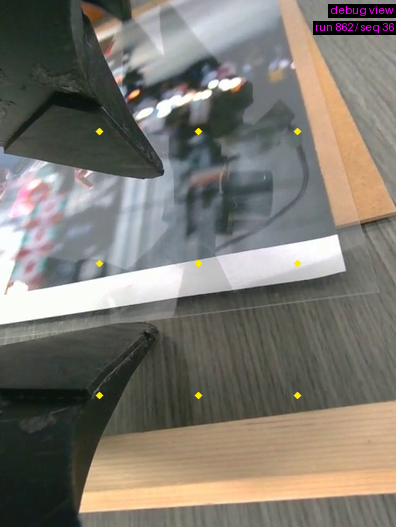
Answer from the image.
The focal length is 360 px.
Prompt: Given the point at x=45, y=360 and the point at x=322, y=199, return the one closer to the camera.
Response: point at x=45, y=360

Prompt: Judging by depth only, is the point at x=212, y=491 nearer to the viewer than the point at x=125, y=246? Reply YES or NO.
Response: YES

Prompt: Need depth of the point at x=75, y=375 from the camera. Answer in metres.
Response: 0.086

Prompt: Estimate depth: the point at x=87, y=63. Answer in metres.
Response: 0.074

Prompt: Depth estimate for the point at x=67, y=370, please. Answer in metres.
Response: 0.089

